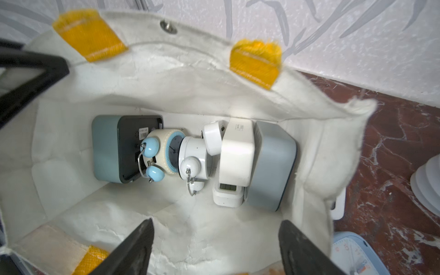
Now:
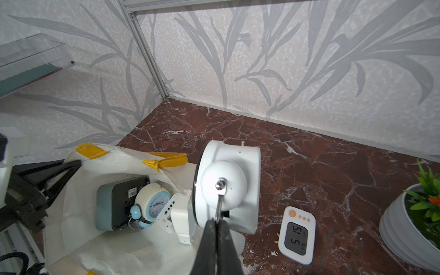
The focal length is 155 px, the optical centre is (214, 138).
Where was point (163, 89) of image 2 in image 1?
hidden
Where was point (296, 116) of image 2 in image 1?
[316, 61]
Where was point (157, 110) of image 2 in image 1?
hidden
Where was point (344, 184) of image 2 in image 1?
[370, 136]
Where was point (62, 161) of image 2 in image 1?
moved
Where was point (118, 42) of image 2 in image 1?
out of view
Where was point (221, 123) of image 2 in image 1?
hidden
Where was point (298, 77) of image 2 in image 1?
out of view
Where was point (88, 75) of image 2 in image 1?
out of view
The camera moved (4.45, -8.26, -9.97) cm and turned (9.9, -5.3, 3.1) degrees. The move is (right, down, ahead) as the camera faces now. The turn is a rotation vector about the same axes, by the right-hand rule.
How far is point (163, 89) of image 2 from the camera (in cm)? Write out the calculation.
In image 1: hidden, so can't triangulate
Depth by eye ~ 87.3 cm
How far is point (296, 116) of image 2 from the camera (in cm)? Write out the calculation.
In image 1: (316, 61)
Lens distortion: small, but non-square pixels can throw off triangulation
Depth by eye ~ 58.8 cm
